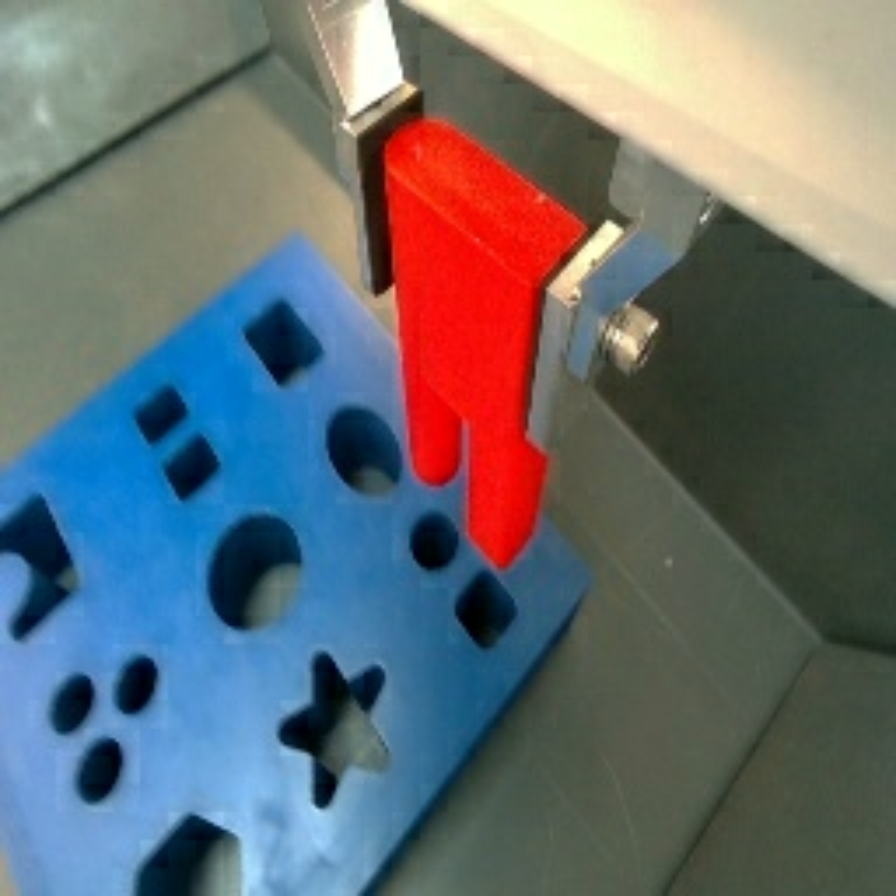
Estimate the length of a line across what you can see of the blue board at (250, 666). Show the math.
True size ≈ 23.3 cm
Opposite edges: (51, 436), (401, 841)
Size in the image = √((401 − 51)² + (841 − 436)²) = 535 px
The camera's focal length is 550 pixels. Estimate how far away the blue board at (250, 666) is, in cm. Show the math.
Depth = focal length × true size ÷ size in the image = 550 × 23.3 ÷ 535 = 24.0 cm
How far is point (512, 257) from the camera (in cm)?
11.0
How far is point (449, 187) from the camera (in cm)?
12.1
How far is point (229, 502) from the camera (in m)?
0.266
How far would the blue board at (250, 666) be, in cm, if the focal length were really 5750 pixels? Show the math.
Depth = focal length × true size ÷ size in the image = 5750 × 23.3 ÷ 535 = 250.4 cm
